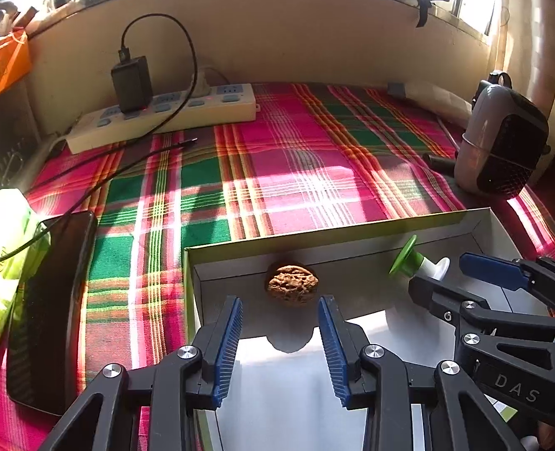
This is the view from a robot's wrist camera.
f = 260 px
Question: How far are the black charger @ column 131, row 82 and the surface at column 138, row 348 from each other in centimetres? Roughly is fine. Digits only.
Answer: 28

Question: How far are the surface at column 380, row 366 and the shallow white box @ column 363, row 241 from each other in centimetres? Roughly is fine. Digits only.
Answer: 10

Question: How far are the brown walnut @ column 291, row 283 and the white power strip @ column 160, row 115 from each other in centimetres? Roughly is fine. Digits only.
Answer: 25

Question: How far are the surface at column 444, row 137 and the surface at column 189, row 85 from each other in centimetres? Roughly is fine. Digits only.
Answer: 41

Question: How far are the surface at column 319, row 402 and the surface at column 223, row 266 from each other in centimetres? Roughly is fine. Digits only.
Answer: 9

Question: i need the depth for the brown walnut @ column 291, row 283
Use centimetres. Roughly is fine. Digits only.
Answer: 13

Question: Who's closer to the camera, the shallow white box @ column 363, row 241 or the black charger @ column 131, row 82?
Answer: shallow white box

